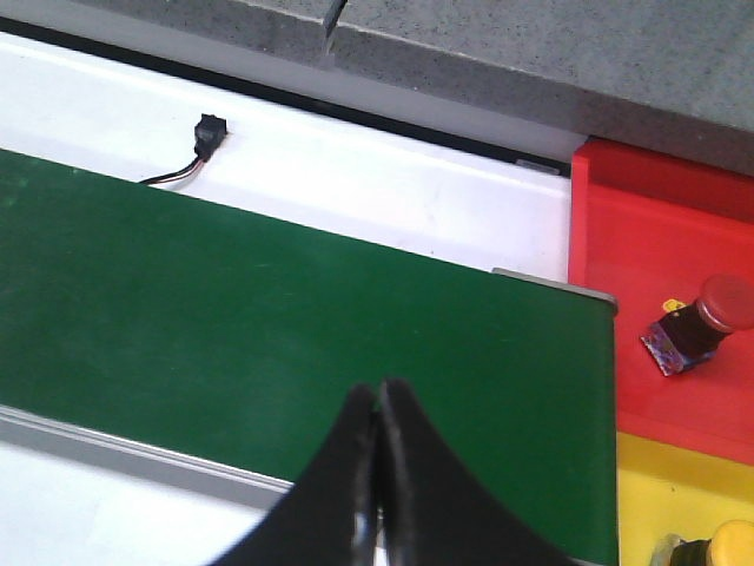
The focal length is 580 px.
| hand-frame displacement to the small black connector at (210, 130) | 5.4 inches left; 0.4 inches up; 15.0 inches forward. |
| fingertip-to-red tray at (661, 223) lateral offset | 9.2 inches right. |
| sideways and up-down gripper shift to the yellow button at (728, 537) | 6.4 inches right; 5.7 inches down. |
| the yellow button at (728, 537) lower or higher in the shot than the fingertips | Lower. |
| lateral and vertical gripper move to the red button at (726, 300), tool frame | 8.2 inches right; 2.8 inches down. |
